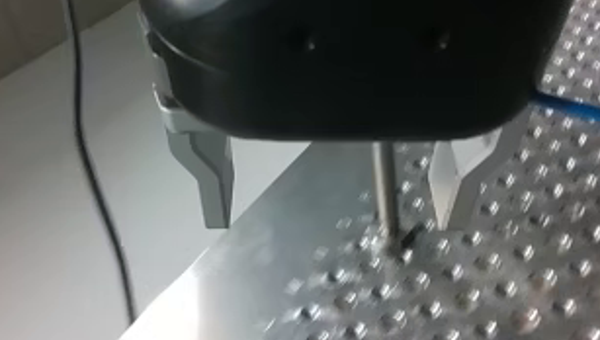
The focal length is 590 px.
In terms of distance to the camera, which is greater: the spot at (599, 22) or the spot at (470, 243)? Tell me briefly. My answer is the spot at (599, 22).
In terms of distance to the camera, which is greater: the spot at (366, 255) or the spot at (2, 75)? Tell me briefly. My answer is the spot at (2, 75).
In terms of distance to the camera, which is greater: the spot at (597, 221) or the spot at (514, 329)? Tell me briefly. My answer is the spot at (597, 221).
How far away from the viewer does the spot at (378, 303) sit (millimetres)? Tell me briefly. 221 mm, roughly.
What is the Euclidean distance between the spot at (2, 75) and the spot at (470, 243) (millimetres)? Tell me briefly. My estimate is 2531 mm.
